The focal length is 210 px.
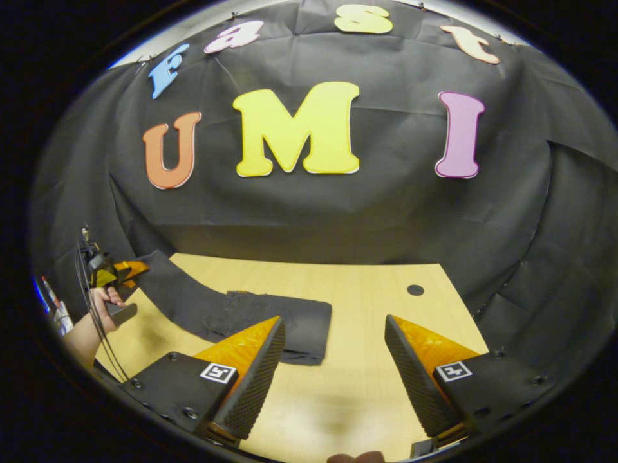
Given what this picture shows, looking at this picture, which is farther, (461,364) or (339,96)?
(339,96)

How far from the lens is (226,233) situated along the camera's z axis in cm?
63.4

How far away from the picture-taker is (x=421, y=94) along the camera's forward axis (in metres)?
0.33

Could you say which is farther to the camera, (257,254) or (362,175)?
(257,254)

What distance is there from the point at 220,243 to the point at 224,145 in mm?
359

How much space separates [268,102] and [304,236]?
0.44m

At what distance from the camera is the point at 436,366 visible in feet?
0.20

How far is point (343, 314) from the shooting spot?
1.620 feet

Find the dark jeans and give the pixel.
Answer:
[243,312]

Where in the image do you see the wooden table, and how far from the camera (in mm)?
(365, 302), 528 mm

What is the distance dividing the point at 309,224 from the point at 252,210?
0.17 meters

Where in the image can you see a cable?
(98, 321)

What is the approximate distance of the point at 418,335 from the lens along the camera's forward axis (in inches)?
3.89

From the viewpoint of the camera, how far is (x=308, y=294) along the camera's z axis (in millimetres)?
567

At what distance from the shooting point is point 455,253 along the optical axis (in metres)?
0.57

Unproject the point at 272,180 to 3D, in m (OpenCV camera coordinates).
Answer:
(-0.098, -0.152, 0.521)

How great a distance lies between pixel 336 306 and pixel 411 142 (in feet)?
1.71

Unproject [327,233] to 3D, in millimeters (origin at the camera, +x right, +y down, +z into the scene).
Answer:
(53, 5, 591)

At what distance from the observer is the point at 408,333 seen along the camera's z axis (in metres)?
0.10

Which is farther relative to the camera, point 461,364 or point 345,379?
point 345,379
